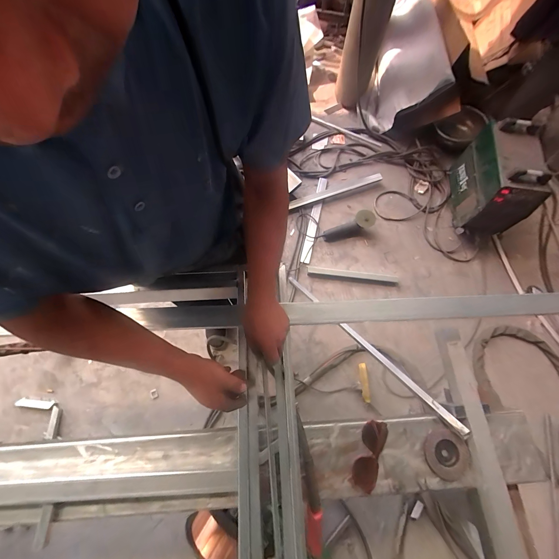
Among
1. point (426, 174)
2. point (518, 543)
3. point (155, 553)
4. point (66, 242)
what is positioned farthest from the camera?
point (426, 174)

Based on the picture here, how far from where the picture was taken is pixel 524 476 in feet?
1.95

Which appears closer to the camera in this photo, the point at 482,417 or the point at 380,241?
the point at 482,417

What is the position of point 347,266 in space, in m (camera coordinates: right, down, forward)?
(0.402, -0.078, 1.561)

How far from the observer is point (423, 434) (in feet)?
2.04

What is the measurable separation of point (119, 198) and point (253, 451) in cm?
53.2

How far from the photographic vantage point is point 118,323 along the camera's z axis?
412 mm

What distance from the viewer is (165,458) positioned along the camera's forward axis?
0.60 meters

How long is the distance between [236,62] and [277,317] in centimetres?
37.8

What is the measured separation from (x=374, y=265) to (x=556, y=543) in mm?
1401

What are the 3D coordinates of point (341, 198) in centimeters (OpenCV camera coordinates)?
(42.3, -55.0, 180.0)

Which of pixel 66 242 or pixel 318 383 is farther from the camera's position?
pixel 318 383

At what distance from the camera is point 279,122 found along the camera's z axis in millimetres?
330

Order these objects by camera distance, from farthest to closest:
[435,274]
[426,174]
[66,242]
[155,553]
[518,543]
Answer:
[426,174]
[435,274]
[155,553]
[518,543]
[66,242]

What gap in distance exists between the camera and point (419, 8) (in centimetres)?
194.4

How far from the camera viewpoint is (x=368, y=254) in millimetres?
1616

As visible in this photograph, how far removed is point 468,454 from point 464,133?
218.9 cm

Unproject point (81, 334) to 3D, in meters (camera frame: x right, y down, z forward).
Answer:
(-0.273, 0.076, 0.364)

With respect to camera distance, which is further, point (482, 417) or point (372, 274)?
point (372, 274)

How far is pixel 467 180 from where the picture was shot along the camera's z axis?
1617mm

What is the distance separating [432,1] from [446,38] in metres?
0.34

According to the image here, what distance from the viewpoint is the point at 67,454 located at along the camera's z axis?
1.998ft

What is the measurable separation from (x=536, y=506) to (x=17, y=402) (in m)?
2.40
